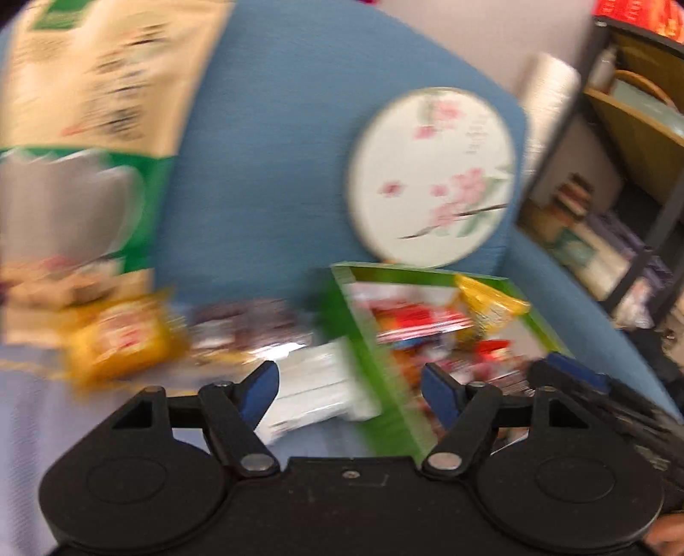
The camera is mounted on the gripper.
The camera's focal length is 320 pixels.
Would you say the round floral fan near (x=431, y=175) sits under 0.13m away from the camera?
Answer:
no
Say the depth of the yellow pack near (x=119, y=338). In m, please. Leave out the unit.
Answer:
0.165
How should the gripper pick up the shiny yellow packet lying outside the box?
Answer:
Gently, without crushing it.
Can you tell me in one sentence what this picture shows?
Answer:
A slightly blurry view past a black gripper shows a green box of colourful packets, a few loose packs, a large tan and green bag and a round disc with pink flowers, all against a blue padded surface.
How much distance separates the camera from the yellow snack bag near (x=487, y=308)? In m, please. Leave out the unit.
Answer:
0.305
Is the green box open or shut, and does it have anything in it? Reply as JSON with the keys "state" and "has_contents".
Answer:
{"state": "open", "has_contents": true}
